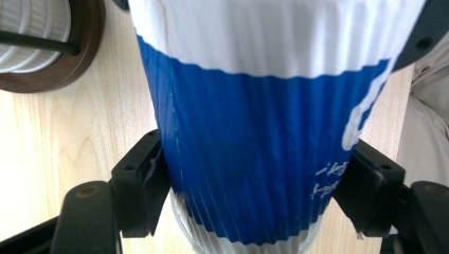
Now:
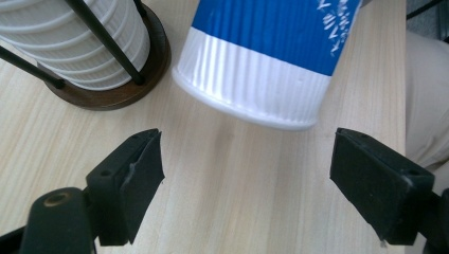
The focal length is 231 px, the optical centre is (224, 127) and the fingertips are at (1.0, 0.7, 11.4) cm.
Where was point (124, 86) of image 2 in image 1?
[59, 60]
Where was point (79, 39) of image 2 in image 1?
out of view
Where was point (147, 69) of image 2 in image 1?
[78, 32]
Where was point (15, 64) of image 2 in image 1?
out of view
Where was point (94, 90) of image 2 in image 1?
[27, 72]
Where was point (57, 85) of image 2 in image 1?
out of view
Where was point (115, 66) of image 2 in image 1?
[25, 51]
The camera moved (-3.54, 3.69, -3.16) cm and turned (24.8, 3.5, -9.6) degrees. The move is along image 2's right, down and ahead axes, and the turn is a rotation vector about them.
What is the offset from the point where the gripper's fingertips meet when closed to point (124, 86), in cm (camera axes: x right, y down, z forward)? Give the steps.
Same point in image 1: (59, 60)
Lens distortion: small
Corrected for the turn = (59, 60) rotated by (-24.8, -3.5, 9.6) degrees = (52, 133)
Parallax in x = 52 − 124 = -72 px
Pixels from centre = 52 − 224 = -172 px
Depth = (focal length × move right − pixels from centre × move ahead) / parallax = (231 × (-3.54) − (-172) × (-3.16)) / (-72) = (-817.74 − 543.52) / (-72) = -1361.26 / (-72) = 18.9 cm
Right of the camera = (x − centre x) × depth / focal length = (124 − 224) × 18.9 / 231 = -8.2 cm
Down from the camera = (y − centre y) × depth / focal length = (86 − 127) × 18.9 / 231 = -3.4 cm
From the fingertips = (right, down, depth) − fingertips = (-8.2, -3.4, 18.9) − (1.0, 0.7, 11.4) = (-9.2, -4.1, 7.5) cm
Would the fingertips close on that exact spot? no
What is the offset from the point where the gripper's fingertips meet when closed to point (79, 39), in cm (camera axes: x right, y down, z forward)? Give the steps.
Same point in image 1: out of view, so can't triangulate
Depth by eye ≈ 12.8 cm
Right of the camera = (x − centre x) × depth / focal length = (79 − 224) × 12.8 / 231 = -8.0 cm
Down from the camera = (y − centre y) × depth / focal length = (39 − 127) × 12.8 / 231 = -4.9 cm
From the fingertips = (right, down, depth) − fingertips = (-8.0, -4.9, 12.8) − (1.0, 0.7, 11.4) = (-9.0, -5.6, 1.4) cm
Would the fingertips close on that exact spot? no
